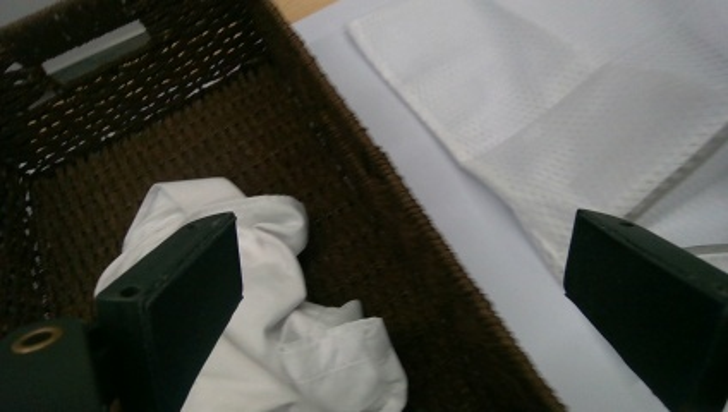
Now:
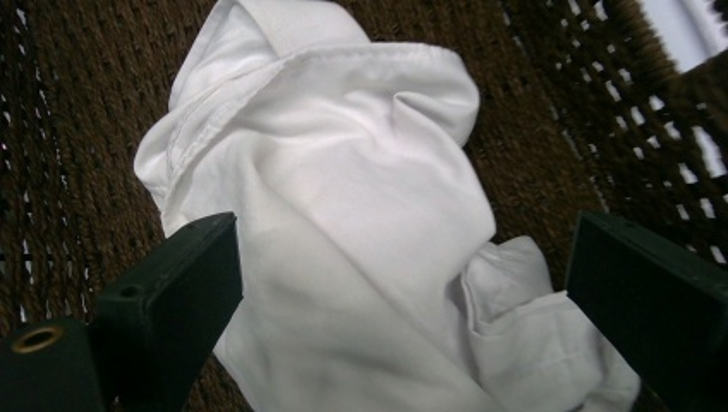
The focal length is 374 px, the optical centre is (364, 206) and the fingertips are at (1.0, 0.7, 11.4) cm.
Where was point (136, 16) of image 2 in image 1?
[106, 199]
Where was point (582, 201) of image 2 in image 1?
[394, 272]
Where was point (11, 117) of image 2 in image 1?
[15, 277]
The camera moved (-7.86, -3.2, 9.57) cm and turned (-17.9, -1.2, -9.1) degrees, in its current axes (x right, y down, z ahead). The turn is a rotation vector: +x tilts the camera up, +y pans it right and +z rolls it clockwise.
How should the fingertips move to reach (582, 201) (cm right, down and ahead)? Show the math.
Match in image 1: (394, 272)
Lens distortion: small
Without the rotation = (394, 272) rotated by (17.9, 1.2, 9.1) degrees = (400, 159)
Shift in x = 400 - 582 = -182 px
Pixels from centre = 400 - 364 = 36 px
Depth = (focal length * move right - pixels from centre * move ahead) / shift = (374 * (-7.86) - 36 * 9.57) / (-182) = (-2939.64 - 344.52) / (-182) = -3284.16 / (-182) = 18.0 cm
Right of the camera = (x - centre x) * depth / focal length = (582 - 364) * 18.0 / 374 = 10.5 cm
Down from the camera = (y - centre y) * depth / focal length = (201 - 206) * 18.0 / 374 = -0.2 cm
Offset = (right, down, depth) - fingertips = (10.5, -0.2, 18.0) - (1.0, 0.7, 11.4) = (9.5, -0.9, 6.6) cm
Between the fingers? no
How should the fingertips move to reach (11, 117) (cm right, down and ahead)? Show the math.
Match in image 1: (15, 277)
Lens distortion: small, but there's too little parallax to triangulate reliably
Depth: about 18.5 cm
Right of the camera = (x - centre x) * depth / focal length = (11 - 364) * 18.5 / 374 = -17.5 cm
Down from the camera = (y - centre y) * depth / focal length = (117 - 206) * 18.5 / 374 = -4.4 cm
Offset = (right, down, depth) - fingertips = (-17.5, -4.4, 18.5) - (1.0, 0.7, 11.4) = (-18.5, -5.1, 7.1) cm
Between the fingers? no
